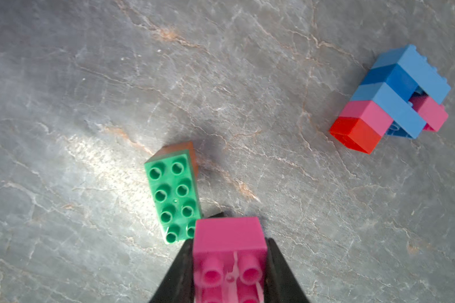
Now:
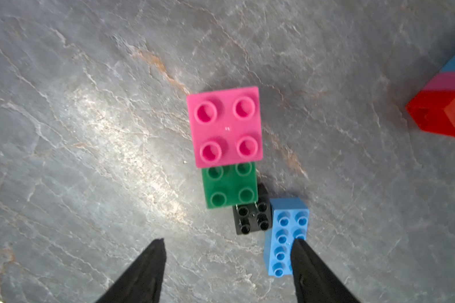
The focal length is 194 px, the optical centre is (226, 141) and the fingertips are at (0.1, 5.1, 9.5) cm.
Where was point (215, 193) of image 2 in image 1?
[168, 233]
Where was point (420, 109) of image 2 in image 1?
[336, 134]
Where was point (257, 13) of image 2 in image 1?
[193, 83]
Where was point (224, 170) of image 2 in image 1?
[173, 215]
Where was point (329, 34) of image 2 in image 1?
[253, 88]
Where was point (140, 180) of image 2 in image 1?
[120, 226]
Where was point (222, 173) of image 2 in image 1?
[171, 217]
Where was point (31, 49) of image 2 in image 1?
[23, 140]
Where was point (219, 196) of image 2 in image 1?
[171, 235]
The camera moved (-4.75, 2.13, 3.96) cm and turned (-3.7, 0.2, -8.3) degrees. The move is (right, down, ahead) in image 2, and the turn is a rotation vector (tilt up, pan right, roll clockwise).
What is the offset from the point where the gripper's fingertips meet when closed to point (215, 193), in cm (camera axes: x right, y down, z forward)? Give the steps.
Same point in image 1: (168, 233)
Lens distortion: small
Without the rotation = (168, 233) rotated by (3.7, -0.2, 8.3) degrees = (157, 209)
Disparity in x = 157 − 215 = -58 px
Pixels from centre = 157 − 226 = -69 px
Depth = (focal length × move right − pixels from centre × move ahead) ÷ disparity = (194 × (-4.75) − (-69) × 3.96) ÷ (-58) = (-921.5 − (-273.24)) ÷ (-58) = -648.26 ÷ (-58) = 11.2 cm
Right of the camera ≈ -0.6 cm
Down from the camera ≈ 2.8 cm
From the fingertips = (right, down, depth) − fingertips = (-0.6, 2.8, 11.2) − (0.1, 5.1, 9.5) = (-0.7, -2.3, 1.7) cm
Would closing now pinch that exact spot? no
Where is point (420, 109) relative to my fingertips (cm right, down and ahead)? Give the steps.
Same point in image 1: (336, 134)
Lens distortion: small
Without the rotation = (336, 134) rotated by (3.7, -0.2, 8.3) degrees = (336, 137)
Disparity in x = 336 − 420 = -84 px
Pixels from centre = 336 − 226 = 110 px
Depth = (focal length × move right − pixels from centre × move ahead) ÷ disparity = (194 × (-4.75) − 110 × 3.96) ÷ (-84) = (-921.5 − 435.6) ÷ (-84) = -1357.1 ÷ (-84) = 16.2 cm
Right of the camera ≈ 16.2 cm
Down from the camera ≈ -2.5 cm
From the fingertips = (right, down, depth) − fingertips = (16.2, -2.5, 16.2) − (0.1, 5.1, 9.5) = (16.1, -7.6, 6.7) cm
Would closing now pinch that exact spot? no
